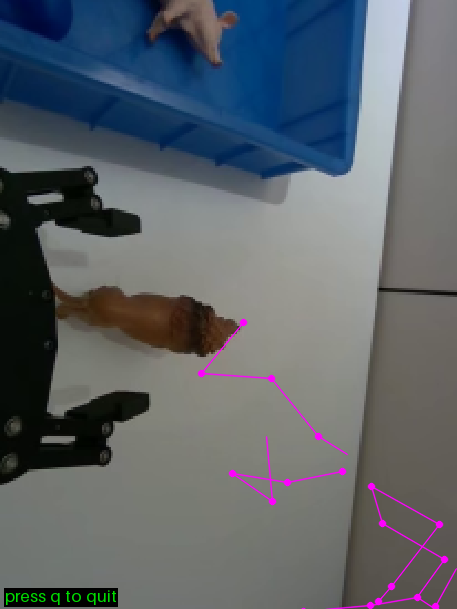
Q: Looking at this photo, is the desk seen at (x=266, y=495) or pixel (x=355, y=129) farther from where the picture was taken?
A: The desk seen at (x=266, y=495)
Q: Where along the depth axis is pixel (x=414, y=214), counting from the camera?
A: 41.4 cm
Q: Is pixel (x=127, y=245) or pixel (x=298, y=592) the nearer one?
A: Pixel (x=127, y=245)
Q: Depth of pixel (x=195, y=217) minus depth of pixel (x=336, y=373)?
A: -11.4 cm
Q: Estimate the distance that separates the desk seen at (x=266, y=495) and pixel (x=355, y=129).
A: 31.6 cm
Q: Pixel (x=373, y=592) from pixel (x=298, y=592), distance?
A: 10.0 cm
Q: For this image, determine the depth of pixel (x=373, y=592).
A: 41.0 cm
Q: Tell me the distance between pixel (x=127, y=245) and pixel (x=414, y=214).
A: 32.7 cm
